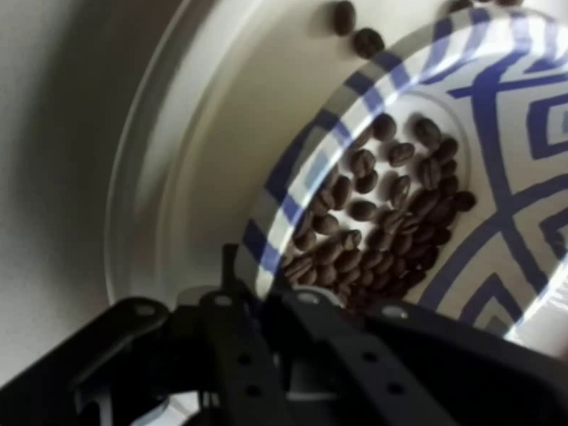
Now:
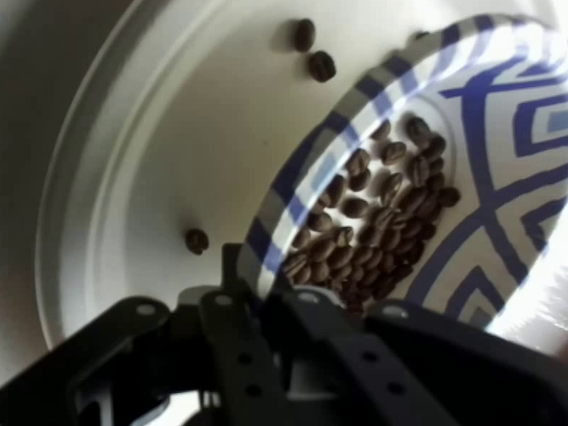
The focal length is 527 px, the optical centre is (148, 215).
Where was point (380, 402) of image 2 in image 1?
on the gripper
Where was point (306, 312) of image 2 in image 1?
on the gripper
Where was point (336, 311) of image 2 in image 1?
on the gripper
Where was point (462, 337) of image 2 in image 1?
on the gripper
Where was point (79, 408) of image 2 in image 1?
on the gripper
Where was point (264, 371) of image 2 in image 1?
on the gripper
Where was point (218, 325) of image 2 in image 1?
on the gripper
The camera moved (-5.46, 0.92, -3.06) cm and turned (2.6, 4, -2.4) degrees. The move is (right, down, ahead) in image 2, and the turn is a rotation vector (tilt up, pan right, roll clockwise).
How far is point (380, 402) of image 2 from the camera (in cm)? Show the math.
In image 1: it moves with the camera, so can't triangulate
Depth ≈ 8.6 cm
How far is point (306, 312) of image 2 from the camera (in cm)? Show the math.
In image 1: it moves with the camera, so can't triangulate
Depth ≈ 12.2 cm
